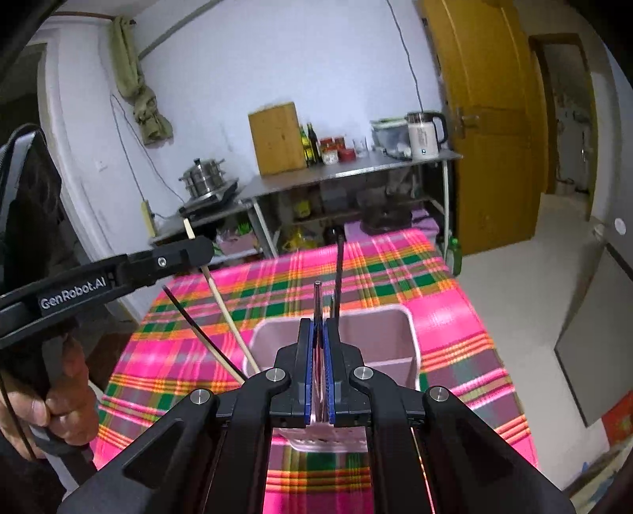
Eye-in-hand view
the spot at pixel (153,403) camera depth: 32 centimeters.
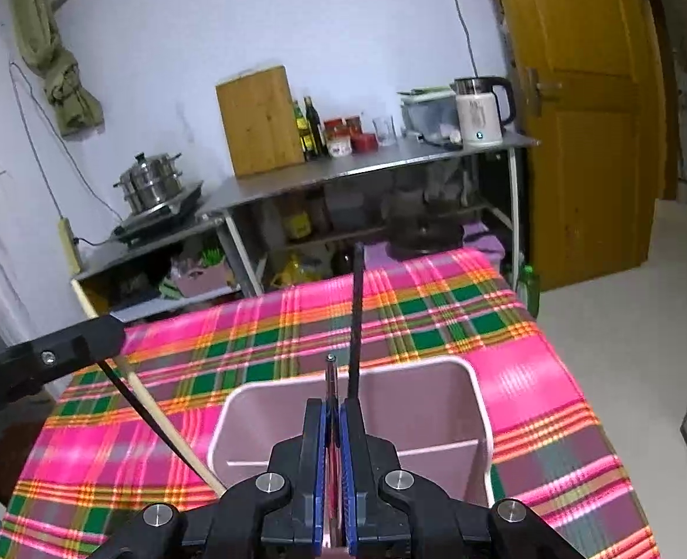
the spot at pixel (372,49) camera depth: 132 centimeters.
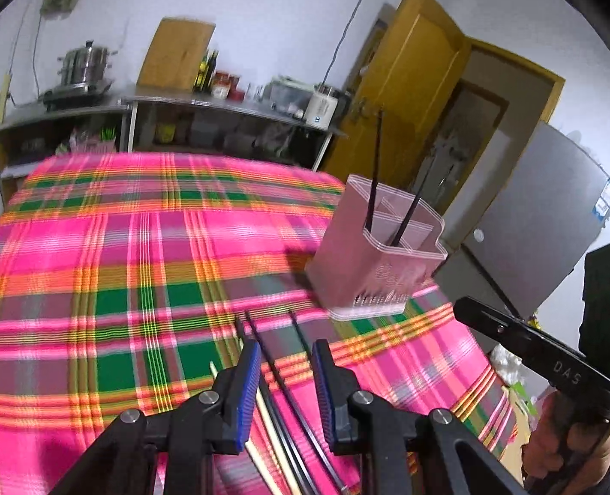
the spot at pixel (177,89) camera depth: 113 centimeters.
